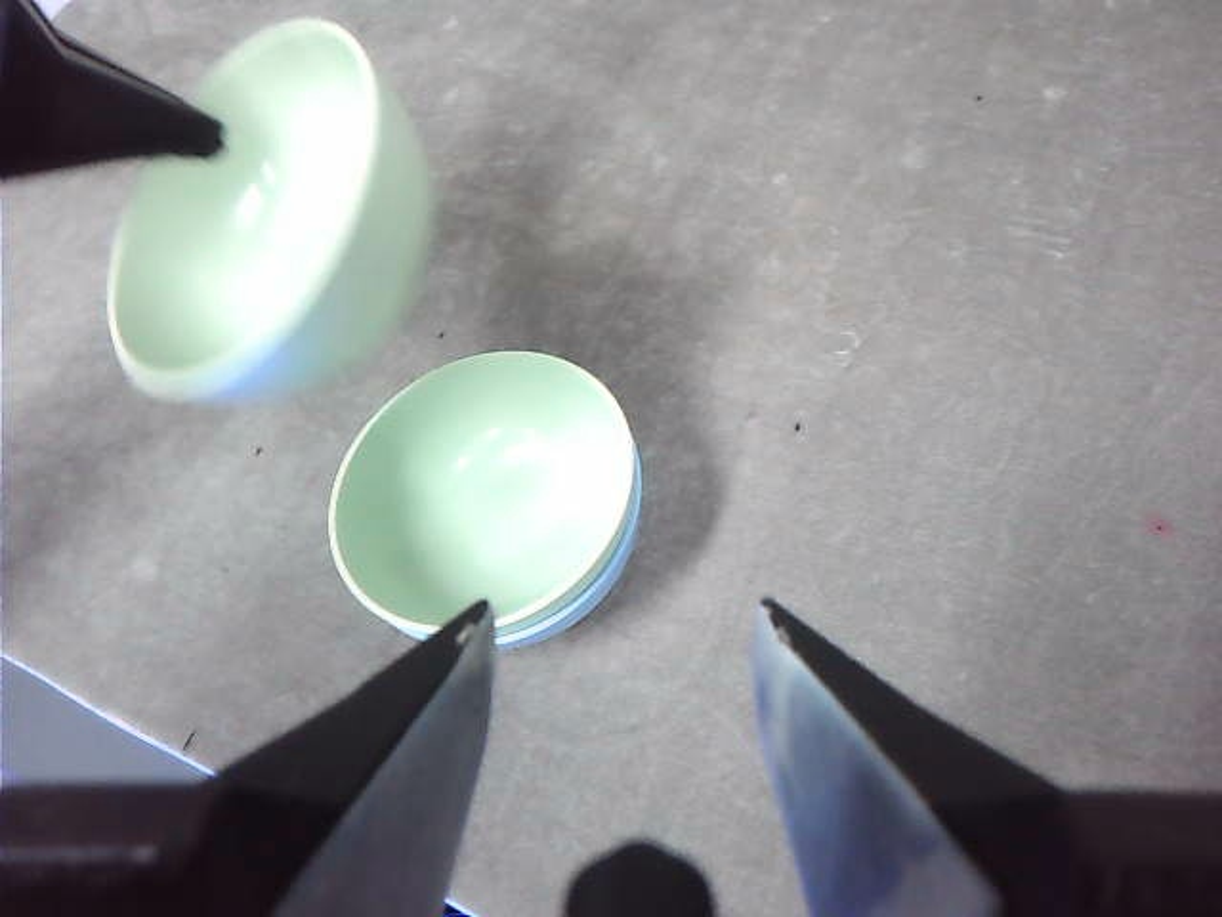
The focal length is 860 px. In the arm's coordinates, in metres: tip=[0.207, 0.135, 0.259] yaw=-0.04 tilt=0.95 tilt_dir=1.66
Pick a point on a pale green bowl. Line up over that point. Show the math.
Pale green bowl: pixel (270, 256)
Where the gripper would land: (733, 860)
Gap right in the picture ≈ -0.168 m
Gap up in the picture ≈ 0.209 m
Picture right, in the arm's axes = (cos(yaw), sin(yaw)) = (cos(-0.04), sin(-0.04)) = (0.999, -0.040)
Picture up, in the arm's axes = (-sin(yaw), cos(yaw)) = (0.040, 0.999)
Move = gap right * picture right + gap up * picture up = -0.168 * (0.999, -0.040) + 0.209 * (0.040, 0.999) = (-0.159, 0.216) m
Goal = tip + move = (0.207, 0.135) + (-0.159, 0.216) = (0.048, 0.351) m
Length of the move = sqrt((-0.159)^2 + 0.216^2) = 0.268 m
Lined up before the move (within 0.02 m)? 0.268 >= 0.02, so no
